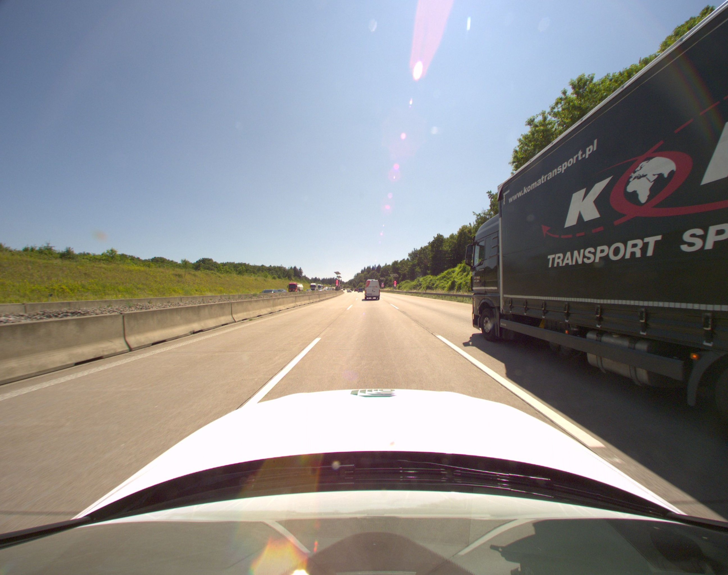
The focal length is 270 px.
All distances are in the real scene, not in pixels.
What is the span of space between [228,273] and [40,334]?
3129 inches

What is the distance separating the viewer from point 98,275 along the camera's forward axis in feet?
112

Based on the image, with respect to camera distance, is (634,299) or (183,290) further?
(183,290)

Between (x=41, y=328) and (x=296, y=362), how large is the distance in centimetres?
506

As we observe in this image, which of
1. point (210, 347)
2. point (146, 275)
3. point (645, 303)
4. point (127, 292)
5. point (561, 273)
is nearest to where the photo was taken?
point (645, 303)

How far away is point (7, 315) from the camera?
22.3ft

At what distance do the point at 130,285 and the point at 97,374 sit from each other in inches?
1566

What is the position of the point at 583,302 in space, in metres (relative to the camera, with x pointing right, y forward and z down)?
(3.20, 4.06, 0.24)

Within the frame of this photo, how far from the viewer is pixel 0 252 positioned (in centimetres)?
2849

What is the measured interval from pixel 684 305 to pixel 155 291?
49.5 m

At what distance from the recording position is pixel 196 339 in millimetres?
8772

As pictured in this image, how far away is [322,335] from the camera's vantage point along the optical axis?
910cm

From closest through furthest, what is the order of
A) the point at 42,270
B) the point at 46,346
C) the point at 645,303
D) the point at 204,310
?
the point at 645,303
the point at 46,346
the point at 204,310
the point at 42,270

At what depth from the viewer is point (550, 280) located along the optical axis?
16.0 feet

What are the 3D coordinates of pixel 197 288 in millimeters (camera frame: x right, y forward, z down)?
(-31657, 50266, 460)

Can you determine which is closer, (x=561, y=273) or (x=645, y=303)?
(x=645, y=303)

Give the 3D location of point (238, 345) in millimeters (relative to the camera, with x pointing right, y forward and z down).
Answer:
(-3699, 7685, 1662)

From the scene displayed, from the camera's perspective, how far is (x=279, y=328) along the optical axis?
36.5ft

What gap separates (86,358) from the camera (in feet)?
20.0

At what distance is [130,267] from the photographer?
41267 mm

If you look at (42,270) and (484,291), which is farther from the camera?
(42,270)

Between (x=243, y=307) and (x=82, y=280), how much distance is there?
30.8 meters

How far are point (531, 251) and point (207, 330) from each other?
37.0 feet
